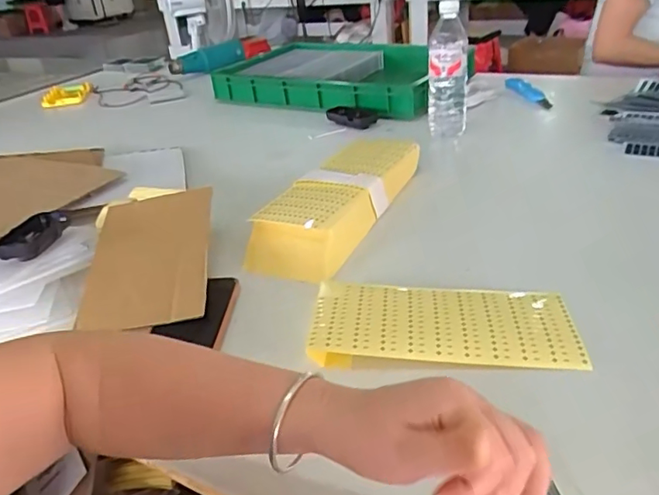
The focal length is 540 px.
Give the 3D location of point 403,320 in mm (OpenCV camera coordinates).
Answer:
(72, 72, 530)

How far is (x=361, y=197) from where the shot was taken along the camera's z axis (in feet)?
2.326

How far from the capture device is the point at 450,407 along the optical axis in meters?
0.266

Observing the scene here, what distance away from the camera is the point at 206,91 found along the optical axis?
1.377m

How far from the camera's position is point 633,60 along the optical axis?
135.4cm

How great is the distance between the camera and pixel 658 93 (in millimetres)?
986

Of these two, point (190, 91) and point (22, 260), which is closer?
point (22, 260)

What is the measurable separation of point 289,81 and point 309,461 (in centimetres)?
96.3

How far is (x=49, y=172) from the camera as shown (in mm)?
904

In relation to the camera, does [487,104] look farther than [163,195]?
Yes

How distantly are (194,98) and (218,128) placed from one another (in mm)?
132

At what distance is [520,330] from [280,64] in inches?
41.51

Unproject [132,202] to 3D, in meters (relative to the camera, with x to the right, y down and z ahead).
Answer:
(-0.261, -0.059, 0.721)

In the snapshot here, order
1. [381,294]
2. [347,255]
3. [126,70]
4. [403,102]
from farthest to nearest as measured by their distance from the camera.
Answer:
[126,70] → [403,102] → [347,255] → [381,294]

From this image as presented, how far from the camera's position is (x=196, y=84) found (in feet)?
4.711

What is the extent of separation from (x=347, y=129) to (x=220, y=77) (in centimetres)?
40.1

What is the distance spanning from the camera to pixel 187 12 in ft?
7.206

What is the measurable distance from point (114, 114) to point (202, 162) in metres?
0.474

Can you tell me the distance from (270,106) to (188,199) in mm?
613

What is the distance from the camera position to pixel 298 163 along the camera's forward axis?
3.435 ft

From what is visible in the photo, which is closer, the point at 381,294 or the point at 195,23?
the point at 381,294

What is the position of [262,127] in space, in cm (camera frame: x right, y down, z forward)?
(-15.1, -27.0, 122.1)

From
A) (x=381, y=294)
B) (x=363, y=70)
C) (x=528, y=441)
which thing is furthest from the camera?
(x=363, y=70)
